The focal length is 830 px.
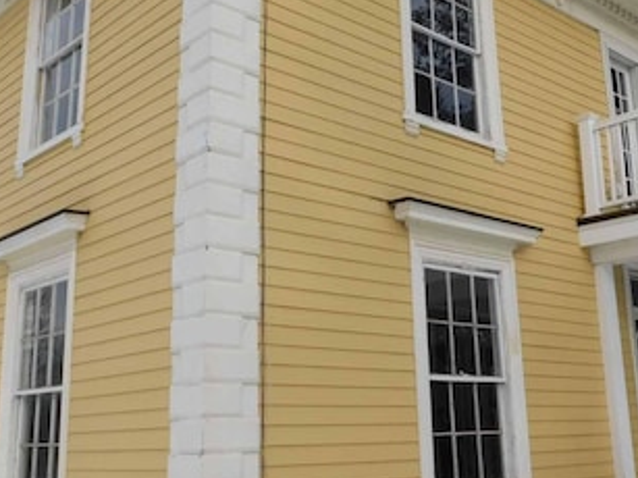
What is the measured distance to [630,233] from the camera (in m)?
7.40

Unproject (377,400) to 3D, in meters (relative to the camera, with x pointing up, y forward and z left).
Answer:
(-1.11, 5.74, -0.41)

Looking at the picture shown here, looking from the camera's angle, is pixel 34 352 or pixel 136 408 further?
pixel 34 352

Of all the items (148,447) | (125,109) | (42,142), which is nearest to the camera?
(148,447)

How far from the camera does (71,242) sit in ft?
21.6

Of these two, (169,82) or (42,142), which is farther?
(42,142)

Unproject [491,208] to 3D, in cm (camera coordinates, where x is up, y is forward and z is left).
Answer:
(26, 700, -148)

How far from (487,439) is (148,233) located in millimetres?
3075

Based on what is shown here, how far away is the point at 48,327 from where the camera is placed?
6920mm

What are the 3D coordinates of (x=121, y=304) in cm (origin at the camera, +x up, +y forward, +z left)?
(-45, 585, 134)

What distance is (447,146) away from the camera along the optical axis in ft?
22.4

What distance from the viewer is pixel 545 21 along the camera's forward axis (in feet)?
27.2

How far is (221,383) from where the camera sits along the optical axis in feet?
16.2

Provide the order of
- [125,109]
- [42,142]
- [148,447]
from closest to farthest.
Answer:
[148,447] < [125,109] < [42,142]

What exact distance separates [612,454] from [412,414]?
2.60 m

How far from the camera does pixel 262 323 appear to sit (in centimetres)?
524

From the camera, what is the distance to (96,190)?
21.2ft

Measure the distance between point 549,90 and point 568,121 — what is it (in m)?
0.39

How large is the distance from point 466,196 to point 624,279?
7.97 ft

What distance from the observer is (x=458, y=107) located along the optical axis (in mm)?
7200

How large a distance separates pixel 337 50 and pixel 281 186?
1298mm

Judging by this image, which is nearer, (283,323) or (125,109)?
(283,323)

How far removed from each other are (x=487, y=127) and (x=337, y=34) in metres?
1.81
